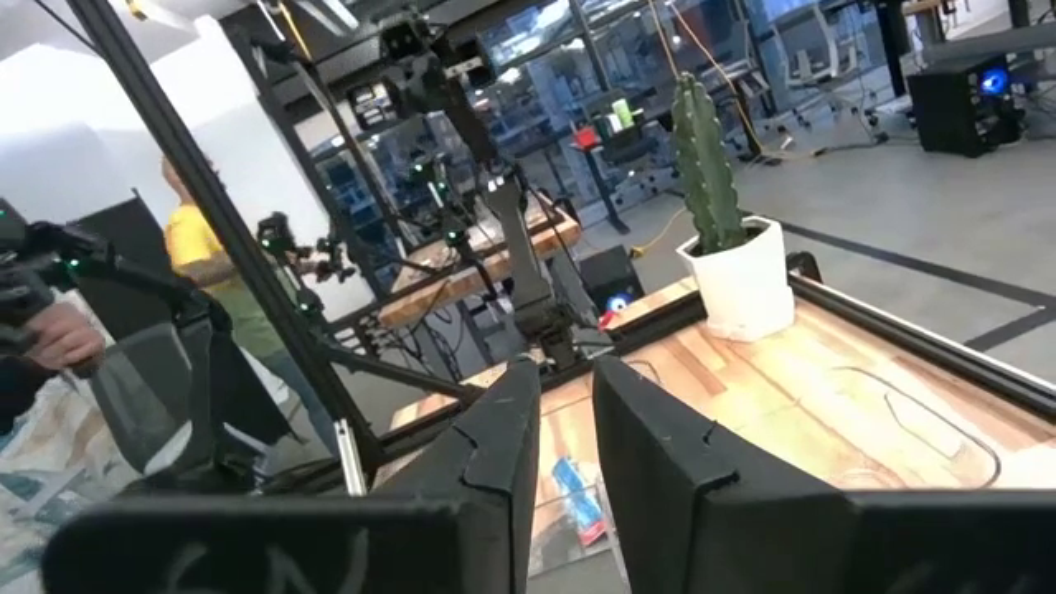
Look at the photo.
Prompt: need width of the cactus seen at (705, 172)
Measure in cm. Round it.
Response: About 6 cm, judging by the image.

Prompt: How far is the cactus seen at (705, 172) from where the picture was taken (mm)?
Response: Estimated at 705 mm.

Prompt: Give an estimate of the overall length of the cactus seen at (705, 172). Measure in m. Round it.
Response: Roughly 0.23 m at its longest.

